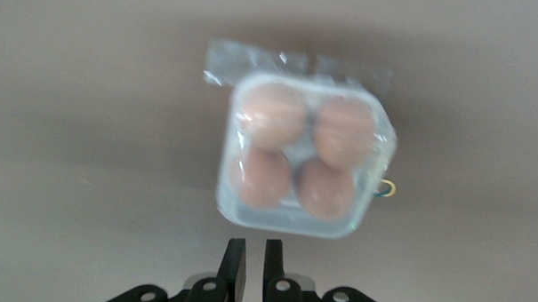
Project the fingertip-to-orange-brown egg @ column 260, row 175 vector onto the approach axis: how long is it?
0.061 metres
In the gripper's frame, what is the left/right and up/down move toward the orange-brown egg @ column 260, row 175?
Right 0.000 metres, up 0.028 metres
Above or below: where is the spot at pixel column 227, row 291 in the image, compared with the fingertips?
Below
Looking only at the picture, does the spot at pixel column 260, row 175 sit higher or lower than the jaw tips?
Higher
